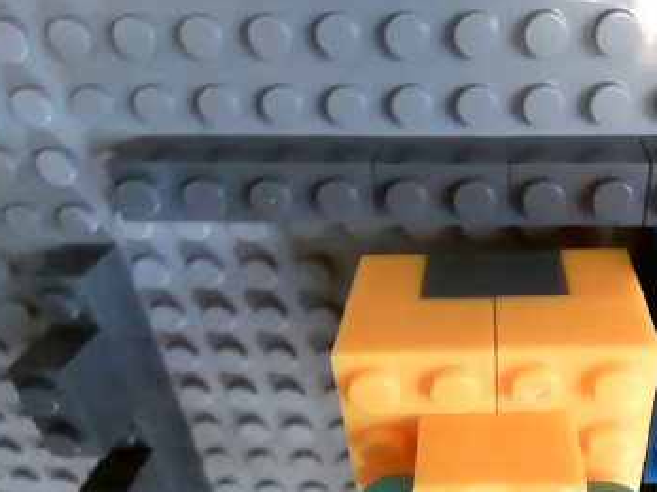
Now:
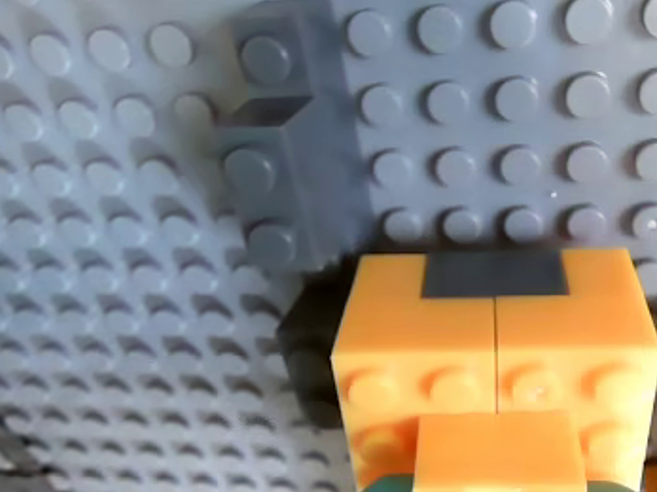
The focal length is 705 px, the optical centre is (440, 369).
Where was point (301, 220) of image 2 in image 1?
[84, 428]
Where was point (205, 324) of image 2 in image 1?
[40, 457]
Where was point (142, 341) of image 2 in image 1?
out of view
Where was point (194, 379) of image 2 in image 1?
out of view
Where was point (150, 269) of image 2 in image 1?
out of view
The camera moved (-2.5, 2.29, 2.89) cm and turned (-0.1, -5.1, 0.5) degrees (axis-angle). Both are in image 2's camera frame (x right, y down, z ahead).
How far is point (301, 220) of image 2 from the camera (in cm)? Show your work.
Same point in image 1: (84, 428)
Lens distortion: small
With the camera's turn undone = (84, 428) rotated by (0.1, 5.1, -0.5) degrees = (160, 427)
Disparity in y = 427 - 220 = 207 px
Pixels from centre = 427 - 369 = 58 px
Depth = (focal length · move down - pixels from centre · move ahead) / disparity = (705 · 2.29 - 58 · 2.89) / 207 = (1614.45 - 167.62) / 207 = 1446.83 / 207 = 7.0 cm
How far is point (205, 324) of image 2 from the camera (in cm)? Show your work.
Same point in image 1: (40, 457)
Lens distortion: small
With the camera's turn undone = (40, 457) rotated by (0.1, 5.1, -0.5) degrees = (120, 455)
Disparity in y = 455 - 324 = 131 px
Pixels from centre = 455 - 369 = 86 px
Depth = (focal length · move down - pixels from centre · move ahead) / disparity = (705 · 2.29 - 86 · 2.89) / 131 = (1614.45 - 248.54) / 131 = 1365.91 / 131 = 10.4 cm
